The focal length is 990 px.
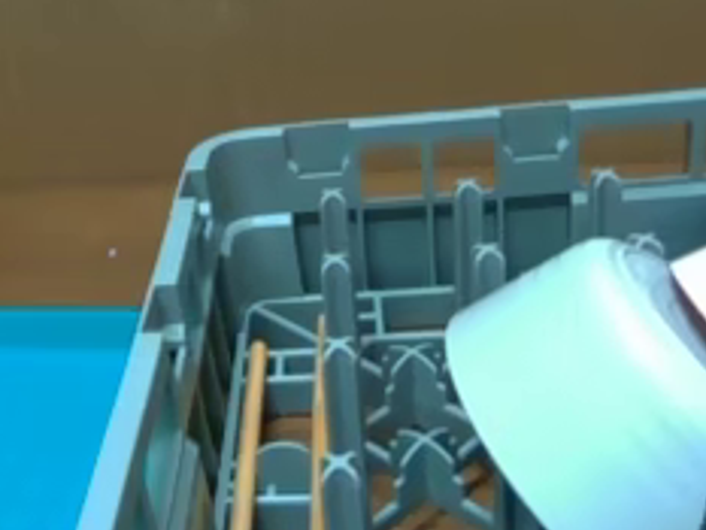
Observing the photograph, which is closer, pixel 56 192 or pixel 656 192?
pixel 656 192

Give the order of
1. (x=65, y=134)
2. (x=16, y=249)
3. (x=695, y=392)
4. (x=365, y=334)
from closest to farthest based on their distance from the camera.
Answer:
(x=695, y=392)
(x=365, y=334)
(x=16, y=249)
(x=65, y=134)

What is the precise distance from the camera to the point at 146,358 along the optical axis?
11.30 inches

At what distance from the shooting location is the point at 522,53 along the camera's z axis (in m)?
0.579

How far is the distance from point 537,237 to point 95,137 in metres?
0.322

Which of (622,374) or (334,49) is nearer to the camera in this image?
(622,374)

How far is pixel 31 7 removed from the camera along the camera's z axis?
1.947 ft

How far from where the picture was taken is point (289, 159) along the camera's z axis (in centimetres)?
43.4

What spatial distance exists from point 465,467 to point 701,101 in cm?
17.9

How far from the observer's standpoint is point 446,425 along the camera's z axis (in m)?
0.395

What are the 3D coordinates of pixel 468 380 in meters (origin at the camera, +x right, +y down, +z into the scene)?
(0.027, 0.027, 0.247)

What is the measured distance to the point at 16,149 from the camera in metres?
0.646

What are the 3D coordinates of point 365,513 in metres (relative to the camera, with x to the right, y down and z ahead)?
(0.002, 0.063, 0.262)

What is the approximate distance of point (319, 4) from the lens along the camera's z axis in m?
0.575

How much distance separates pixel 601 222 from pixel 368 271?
0.337ft

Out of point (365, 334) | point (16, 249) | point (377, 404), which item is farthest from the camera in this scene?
point (16, 249)

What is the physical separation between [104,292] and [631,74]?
322mm

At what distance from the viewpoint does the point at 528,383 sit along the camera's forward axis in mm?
237

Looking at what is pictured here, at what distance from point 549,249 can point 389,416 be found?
110mm

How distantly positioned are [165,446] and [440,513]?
11.8 centimetres

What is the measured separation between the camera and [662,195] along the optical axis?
1.415 ft

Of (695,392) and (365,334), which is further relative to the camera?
(365,334)

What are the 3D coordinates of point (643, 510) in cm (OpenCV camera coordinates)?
(5.9, 5.0, 21.8)
